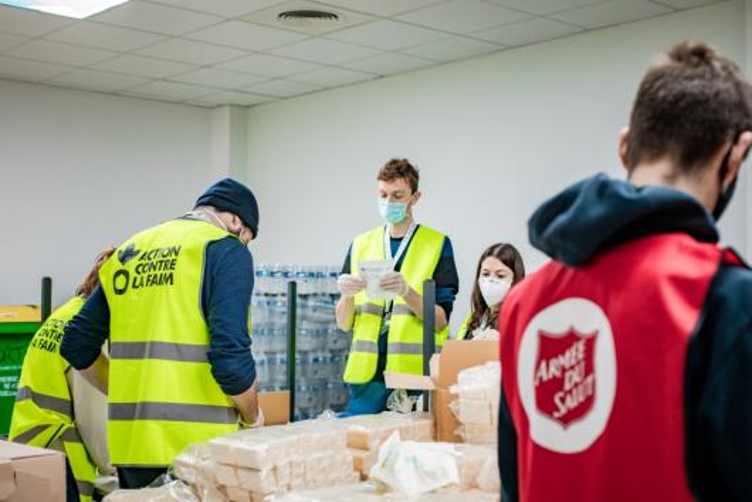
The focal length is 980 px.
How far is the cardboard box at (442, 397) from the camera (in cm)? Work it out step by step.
Edges: (388, 385), (498, 341)
Physical size ~ 34.4 cm
Apparent size = sqrt((498 - 388)**2 + (385 - 341)**2) = 118 px
Depth = focal length * physical size / apparent size = 980 * 34.4 / 118 = 285.7 cm
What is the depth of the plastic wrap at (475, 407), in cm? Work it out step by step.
Edges: (476, 365), (476, 443)
Physical size ~ 20.9 cm
Apparent size = 443 - 365 = 78 px
Depth = focal length * physical size / apparent size = 980 * 20.9 / 78 = 262.6 cm
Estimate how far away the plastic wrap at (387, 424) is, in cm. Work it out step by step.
Edges: (345, 437), (433, 422)
Physical size ~ 25.9 cm
Apparent size = sqrt((433 - 345)**2 + (437 - 422)**2) = 89 px
Depth = focal length * physical size / apparent size = 980 * 25.9 / 89 = 285.2 cm
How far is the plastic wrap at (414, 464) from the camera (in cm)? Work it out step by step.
Edges: (369, 474), (460, 473)
Physical size ~ 21.7 cm
Apparent size = sqrt((460 - 369)**2 + (474 - 473)**2) = 91 px
Depth = focal length * physical size / apparent size = 980 * 21.7 / 91 = 233.7 cm
